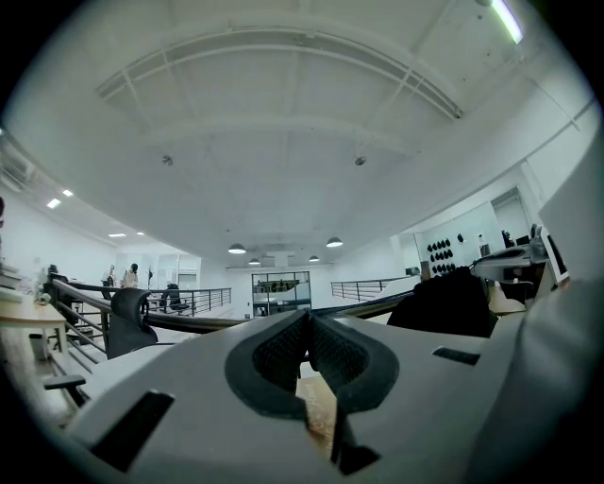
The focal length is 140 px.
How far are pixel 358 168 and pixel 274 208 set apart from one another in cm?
248.3

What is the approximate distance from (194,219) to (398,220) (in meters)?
5.615

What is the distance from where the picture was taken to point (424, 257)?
12.903ft

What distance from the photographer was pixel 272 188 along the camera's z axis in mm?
3319

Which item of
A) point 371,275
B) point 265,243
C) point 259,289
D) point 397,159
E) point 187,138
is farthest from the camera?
point 259,289

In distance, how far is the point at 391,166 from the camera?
2.871 meters

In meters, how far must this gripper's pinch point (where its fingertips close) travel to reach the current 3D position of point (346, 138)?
3.005

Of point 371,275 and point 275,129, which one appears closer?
point 275,129

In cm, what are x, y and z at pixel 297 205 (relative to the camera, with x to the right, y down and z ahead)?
(-16.9, -102.2, 404.5)

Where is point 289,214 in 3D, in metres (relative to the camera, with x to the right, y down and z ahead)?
(-0.450, -0.841, 4.403)

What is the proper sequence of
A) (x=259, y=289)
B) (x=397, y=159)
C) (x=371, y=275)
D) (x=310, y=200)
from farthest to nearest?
(x=259, y=289)
(x=371, y=275)
(x=310, y=200)
(x=397, y=159)

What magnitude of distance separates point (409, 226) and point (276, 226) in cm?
402.3

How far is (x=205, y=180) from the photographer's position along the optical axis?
2644 millimetres

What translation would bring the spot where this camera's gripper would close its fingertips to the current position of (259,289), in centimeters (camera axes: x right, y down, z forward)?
(-234.7, 251.4, 697.8)

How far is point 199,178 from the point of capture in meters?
2.556

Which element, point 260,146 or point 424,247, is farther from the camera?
point 424,247

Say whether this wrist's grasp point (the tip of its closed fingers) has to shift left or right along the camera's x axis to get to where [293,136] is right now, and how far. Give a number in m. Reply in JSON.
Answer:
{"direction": "left", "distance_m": 0.194}

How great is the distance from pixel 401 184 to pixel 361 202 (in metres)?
1.340

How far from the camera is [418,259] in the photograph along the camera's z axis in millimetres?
4013

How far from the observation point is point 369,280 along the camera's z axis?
15.820 ft

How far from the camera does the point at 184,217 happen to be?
3137 millimetres

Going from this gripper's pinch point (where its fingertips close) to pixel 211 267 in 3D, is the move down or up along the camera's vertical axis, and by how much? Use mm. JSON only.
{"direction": "down", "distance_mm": 1112}

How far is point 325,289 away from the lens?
748.1cm

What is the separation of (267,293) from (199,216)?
5075mm

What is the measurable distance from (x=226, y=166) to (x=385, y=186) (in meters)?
3.910

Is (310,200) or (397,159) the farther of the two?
(310,200)

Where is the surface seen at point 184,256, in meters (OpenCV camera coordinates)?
(-4.573, 0.606, 4.528)
